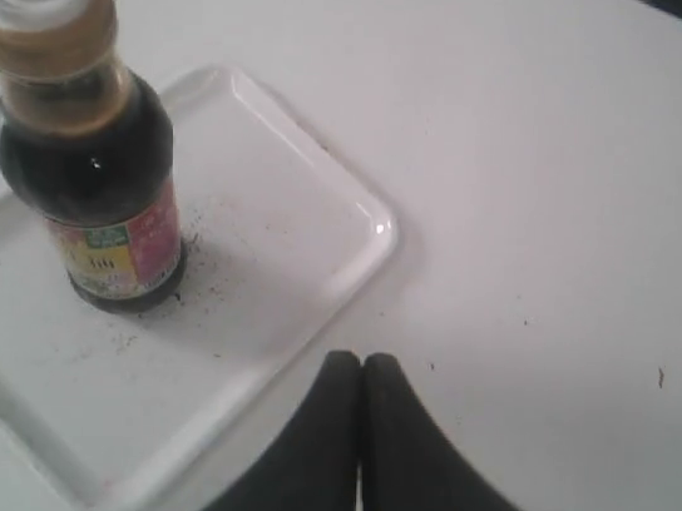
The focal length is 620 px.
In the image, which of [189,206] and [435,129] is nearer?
[189,206]

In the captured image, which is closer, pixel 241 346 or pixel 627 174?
pixel 241 346

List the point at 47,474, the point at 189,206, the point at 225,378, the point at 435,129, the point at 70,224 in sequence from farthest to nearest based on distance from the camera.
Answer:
the point at 435,129 → the point at 189,206 → the point at 225,378 → the point at 47,474 → the point at 70,224

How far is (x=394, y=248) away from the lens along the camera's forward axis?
43.3cm

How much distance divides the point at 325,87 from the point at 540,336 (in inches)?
9.69

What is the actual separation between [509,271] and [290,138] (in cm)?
18.7

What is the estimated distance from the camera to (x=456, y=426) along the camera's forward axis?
396mm

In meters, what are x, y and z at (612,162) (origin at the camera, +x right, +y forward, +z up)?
(0.225, 0.505, 0.077)

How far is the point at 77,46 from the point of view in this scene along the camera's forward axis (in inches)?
7.21

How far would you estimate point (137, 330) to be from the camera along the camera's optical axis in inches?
15.01

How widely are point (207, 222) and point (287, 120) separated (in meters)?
0.098

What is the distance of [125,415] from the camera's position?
362 millimetres

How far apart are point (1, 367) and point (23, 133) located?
0.636 ft

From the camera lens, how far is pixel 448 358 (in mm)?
413

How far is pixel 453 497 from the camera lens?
7.2 cm

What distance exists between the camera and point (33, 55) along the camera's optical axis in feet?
0.588

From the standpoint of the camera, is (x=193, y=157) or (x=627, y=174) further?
(x=627, y=174)

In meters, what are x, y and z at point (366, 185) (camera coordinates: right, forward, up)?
(0.019, 0.451, 0.051)

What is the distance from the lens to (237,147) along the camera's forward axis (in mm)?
441

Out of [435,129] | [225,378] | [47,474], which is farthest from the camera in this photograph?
[435,129]

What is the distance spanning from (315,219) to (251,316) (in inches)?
3.24

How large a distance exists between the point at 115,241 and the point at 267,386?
0.147 metres

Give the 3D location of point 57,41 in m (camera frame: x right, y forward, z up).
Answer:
(-0.081, 0.179, 0.061)
